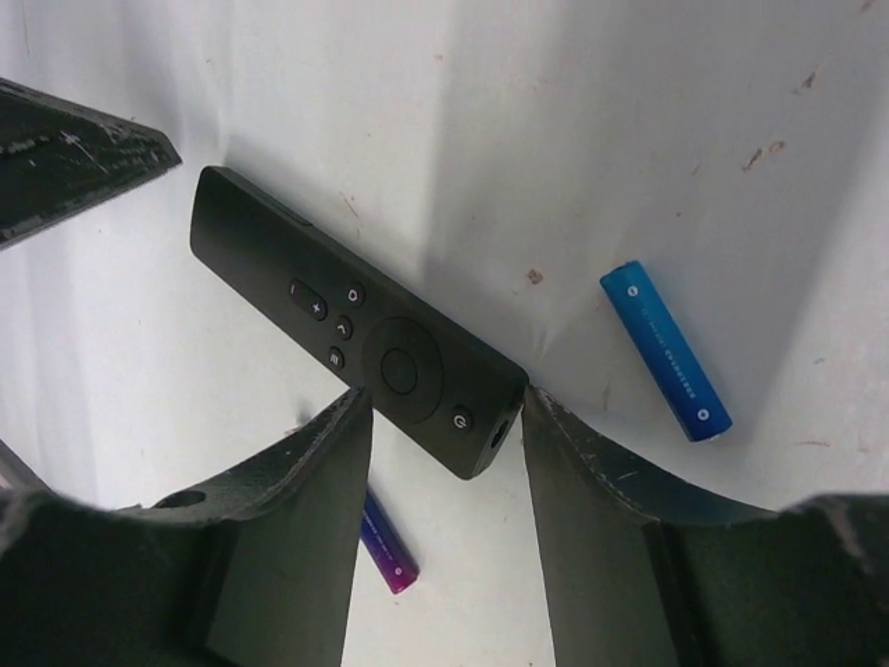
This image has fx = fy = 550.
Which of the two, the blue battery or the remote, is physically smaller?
blue battery
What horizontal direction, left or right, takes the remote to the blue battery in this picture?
right
